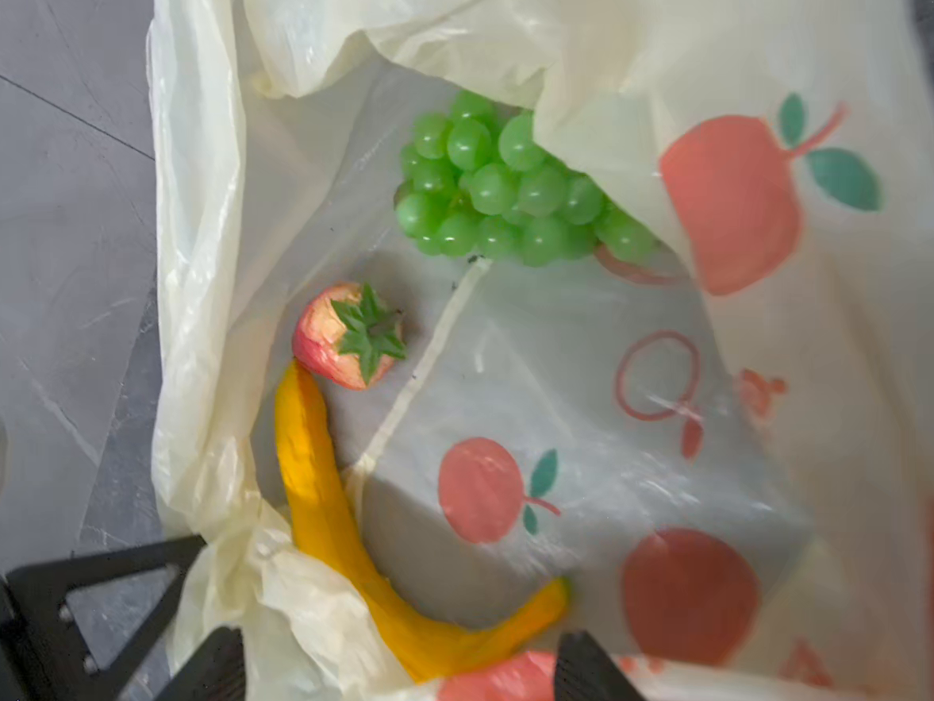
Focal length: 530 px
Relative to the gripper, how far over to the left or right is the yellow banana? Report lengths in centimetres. About 1.5 centimeters to the right, I think.
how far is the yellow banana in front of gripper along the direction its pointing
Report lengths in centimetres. 7.0 centimeters.
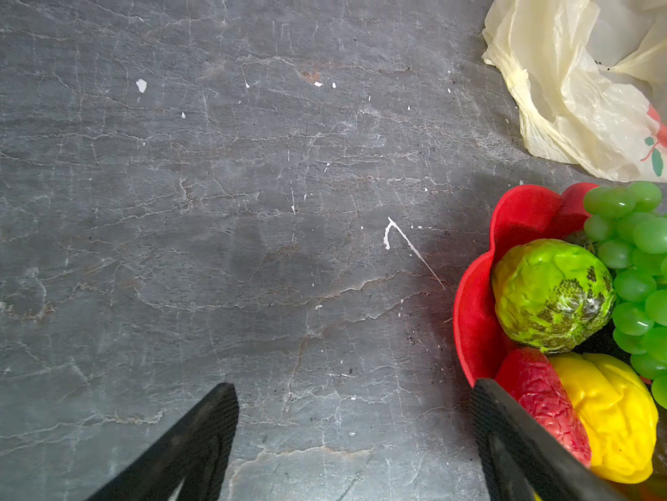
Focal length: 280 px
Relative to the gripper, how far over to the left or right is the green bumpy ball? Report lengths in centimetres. About 12.2 centimeters to the right, I think.
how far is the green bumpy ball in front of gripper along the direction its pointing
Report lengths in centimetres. 8.2 centimeters.
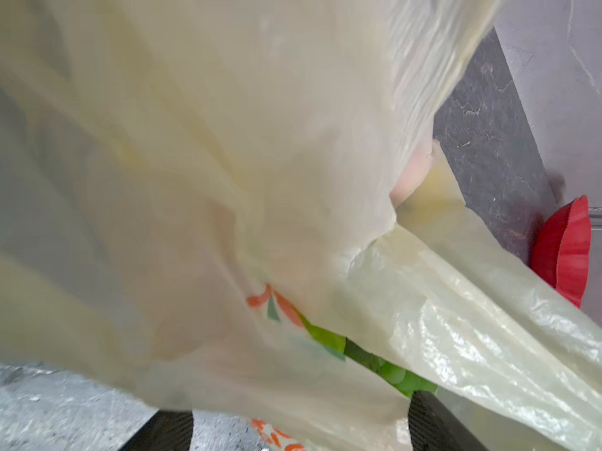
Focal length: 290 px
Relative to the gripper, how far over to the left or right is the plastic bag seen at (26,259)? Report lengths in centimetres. About 12.1 centimeters to the left, I think.
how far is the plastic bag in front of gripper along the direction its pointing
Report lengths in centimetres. 5.3 centimeters.
